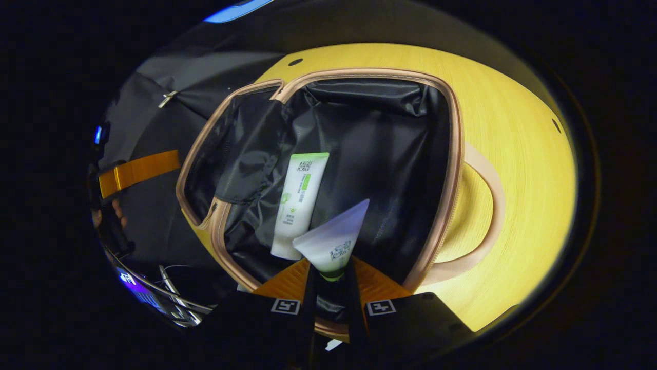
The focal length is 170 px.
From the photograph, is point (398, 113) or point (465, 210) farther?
point (398, 113)

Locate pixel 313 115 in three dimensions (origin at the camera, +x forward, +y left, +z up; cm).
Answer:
(24.8, 2.7, 14.1)

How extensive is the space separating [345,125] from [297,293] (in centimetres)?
23.0

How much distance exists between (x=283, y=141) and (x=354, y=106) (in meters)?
0.126

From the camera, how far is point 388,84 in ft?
0.525

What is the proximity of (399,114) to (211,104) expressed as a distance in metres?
0.551

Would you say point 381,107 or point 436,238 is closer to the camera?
point 436,238

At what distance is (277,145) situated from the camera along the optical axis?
0.218 meters

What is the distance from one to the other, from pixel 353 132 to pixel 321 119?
6.7 centimetres

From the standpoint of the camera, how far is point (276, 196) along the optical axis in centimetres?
20.8

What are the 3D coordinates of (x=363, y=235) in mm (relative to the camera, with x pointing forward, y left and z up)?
(162, -36, -54)

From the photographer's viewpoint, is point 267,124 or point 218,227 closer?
point 218,227

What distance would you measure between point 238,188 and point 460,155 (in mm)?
231

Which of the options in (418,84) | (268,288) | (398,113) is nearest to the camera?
(268,288)

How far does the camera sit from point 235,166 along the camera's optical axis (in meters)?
0.172

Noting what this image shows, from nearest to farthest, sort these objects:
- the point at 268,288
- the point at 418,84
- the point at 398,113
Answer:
the point at 268,288
the point at 418,84
the point at 398,113

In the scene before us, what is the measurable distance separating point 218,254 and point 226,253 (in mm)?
10

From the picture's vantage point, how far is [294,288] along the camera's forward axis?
8.4cm

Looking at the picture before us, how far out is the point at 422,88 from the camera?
139 mm

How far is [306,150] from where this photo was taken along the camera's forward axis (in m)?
0.227

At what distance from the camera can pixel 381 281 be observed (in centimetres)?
9.1

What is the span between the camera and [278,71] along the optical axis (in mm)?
342

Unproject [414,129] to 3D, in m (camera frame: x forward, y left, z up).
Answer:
(0.173, -0.108, 0.087)
